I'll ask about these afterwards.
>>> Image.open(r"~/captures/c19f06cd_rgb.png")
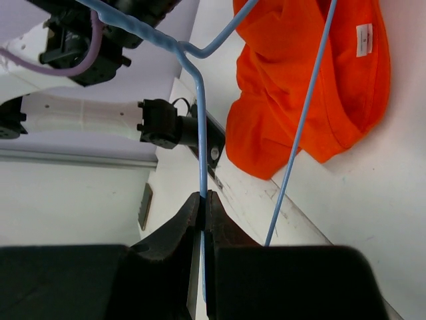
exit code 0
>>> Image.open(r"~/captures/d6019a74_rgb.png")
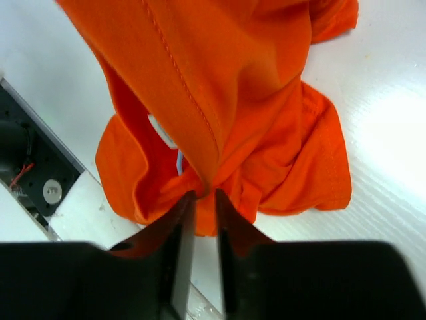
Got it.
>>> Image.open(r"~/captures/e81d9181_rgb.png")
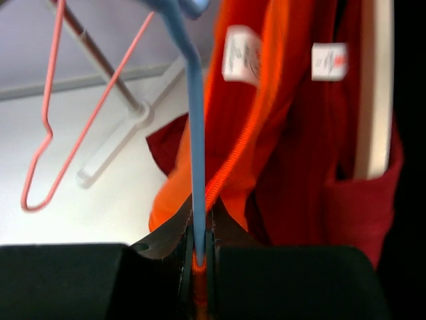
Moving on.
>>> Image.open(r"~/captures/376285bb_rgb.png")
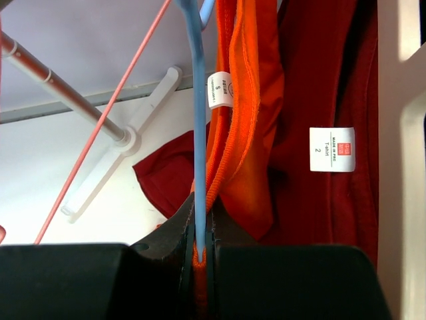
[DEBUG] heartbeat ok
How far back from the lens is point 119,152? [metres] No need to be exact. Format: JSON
{"value_m": 0.51}
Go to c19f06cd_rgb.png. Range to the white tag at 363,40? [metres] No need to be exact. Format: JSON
{"value_m": 0.25}
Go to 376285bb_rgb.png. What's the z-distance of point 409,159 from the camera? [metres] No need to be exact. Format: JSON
{"value_m": 0.08}
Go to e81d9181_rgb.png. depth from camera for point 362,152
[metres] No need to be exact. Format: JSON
{"value_m": 0.12}
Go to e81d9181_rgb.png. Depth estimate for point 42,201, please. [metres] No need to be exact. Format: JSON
{"value_m": 0.54}
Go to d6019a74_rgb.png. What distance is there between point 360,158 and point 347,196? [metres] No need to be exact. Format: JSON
{"value_m": 0.04}
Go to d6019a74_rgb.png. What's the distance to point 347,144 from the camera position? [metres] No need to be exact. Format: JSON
{"value_m": 0.22}
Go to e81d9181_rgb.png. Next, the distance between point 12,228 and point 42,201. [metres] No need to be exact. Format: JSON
{"value_m": 0.08}
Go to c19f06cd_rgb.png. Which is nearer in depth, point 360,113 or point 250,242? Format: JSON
{"value": "point 250,242"}
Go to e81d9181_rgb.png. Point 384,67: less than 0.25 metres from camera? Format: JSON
{"value": true}
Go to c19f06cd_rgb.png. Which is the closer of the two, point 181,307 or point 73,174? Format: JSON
{"value": "point 181,307"}
